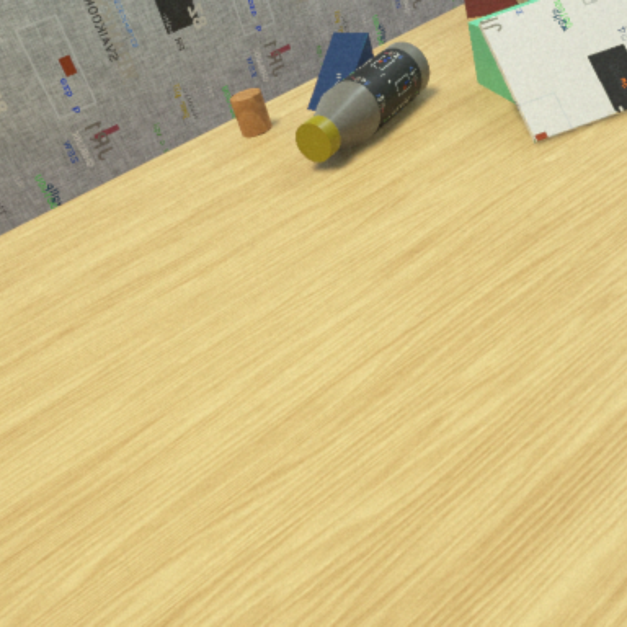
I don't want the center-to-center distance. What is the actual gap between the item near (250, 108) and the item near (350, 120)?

9.0 cm

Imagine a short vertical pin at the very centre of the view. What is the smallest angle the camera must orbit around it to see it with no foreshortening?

32°

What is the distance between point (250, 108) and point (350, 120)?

14.2 cm

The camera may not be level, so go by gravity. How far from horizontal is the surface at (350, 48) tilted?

47°

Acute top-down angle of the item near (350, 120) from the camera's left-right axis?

56°

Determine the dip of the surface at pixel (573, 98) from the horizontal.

44°

